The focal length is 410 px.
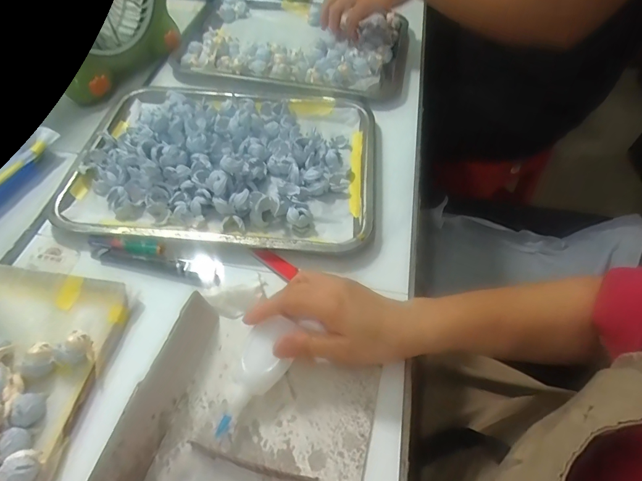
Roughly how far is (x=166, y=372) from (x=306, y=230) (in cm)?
20.3

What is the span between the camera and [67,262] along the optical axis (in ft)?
1.376

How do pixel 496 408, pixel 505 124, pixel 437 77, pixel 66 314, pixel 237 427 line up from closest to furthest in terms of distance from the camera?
pixel 237 427 < pixel 66 314 < pixel 496 408 < pixel 437 77 < pixel 505 124

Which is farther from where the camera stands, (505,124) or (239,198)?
(505,124)

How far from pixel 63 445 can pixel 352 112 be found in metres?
0.483

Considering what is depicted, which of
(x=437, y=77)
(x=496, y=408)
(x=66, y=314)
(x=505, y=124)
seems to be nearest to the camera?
(x=66, y=314)

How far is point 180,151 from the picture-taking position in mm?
469

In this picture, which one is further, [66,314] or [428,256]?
[428,256]

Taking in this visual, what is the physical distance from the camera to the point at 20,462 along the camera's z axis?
28.3 centimetres

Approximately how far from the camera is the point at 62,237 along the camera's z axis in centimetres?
43.6

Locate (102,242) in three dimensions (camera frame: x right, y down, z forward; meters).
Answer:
(-0.227, 0.002, 0.423)

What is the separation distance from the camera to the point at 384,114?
58.5 cm

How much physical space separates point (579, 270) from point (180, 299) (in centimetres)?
83.2

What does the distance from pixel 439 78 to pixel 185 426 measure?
831 mm

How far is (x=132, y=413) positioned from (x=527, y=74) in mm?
915

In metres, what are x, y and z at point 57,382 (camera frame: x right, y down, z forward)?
(-0.222, 0.120, 0.343)

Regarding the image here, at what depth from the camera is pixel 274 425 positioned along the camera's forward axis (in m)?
0.328

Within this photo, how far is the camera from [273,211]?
1.474 ft

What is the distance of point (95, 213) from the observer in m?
0.447

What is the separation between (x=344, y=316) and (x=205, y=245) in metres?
0.174

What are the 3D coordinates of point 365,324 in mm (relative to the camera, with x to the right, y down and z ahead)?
(36, 67, 328)

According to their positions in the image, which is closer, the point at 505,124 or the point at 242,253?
the point at 242,253

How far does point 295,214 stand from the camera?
1.445 feet
